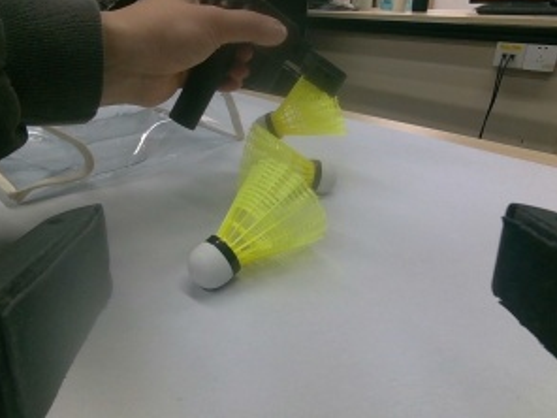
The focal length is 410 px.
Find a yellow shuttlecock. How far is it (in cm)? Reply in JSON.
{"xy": [275, 221], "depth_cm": 23.6}
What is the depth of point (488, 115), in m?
1.479
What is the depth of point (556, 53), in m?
1.273
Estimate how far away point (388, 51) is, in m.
1.638
